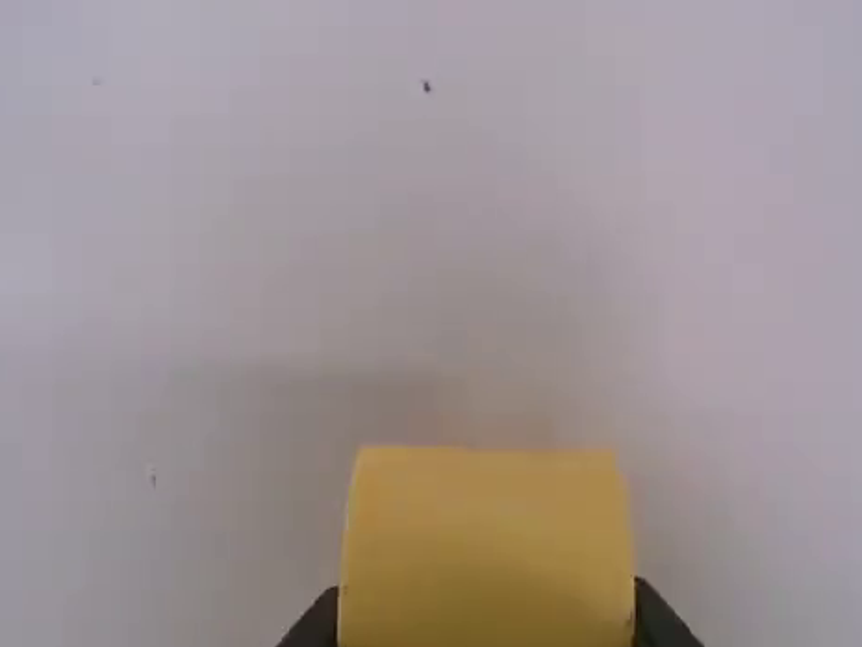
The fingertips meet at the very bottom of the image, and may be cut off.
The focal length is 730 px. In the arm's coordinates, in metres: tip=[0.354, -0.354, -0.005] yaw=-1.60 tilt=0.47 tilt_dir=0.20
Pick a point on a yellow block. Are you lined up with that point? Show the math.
Yellow block: pixel (486, 547)
Where the gripper would land: (486, 621)
Error right in the image ≈ 0.002 m
Error up in the image ≈ 0.013 m
Image right, in the arm's axes = (cos(yaw), sin(yaw)) = (cos(-1.60), sin(-1.60)) = (-0.029, -1.000)
Image up, in the arm's axes = (-sin(yaw), cos(yaw)) = (1.000, -0.029)
Move = error right · image right + error up · image up = 0.002 · (-0.029, -1.000) + 0.013 · (1.000, -0.029) = (0.013, -0.002) m
New position = tip + move = (0.354, -0.354) + (0.013, -0.002) = (0.367, -0.356) m
Length of the move = √(0.013² + (-0.002)²) = 0.013 m
Lined up (within 0.02 m)? 0.013 < 0.02, so yes
